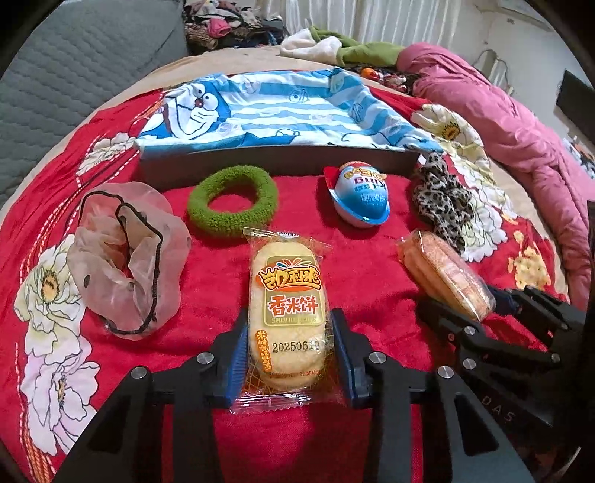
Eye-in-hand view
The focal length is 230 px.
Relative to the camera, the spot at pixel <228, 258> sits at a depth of 0.15 metres.
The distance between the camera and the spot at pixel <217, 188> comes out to 0.19 metres.
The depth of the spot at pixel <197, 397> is 0.05 metres.
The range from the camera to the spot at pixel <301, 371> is 0.09 metres.
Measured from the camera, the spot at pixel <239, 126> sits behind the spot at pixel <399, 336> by 0.13 metres.
